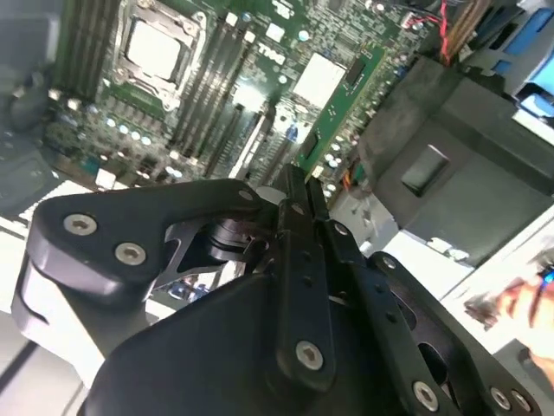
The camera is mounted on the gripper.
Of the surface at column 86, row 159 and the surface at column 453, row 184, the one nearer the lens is the surface at column 453, row 184.
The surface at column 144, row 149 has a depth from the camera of 38.9 cm.
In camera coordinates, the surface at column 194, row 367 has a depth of 6.1 cm.
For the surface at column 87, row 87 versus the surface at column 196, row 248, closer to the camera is the surface at column 196, row 248.
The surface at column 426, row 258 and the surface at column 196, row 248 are 19.7 cm apart.
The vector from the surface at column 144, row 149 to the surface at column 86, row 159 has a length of 7.3 cm.
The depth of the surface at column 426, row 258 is 25.1 cm.
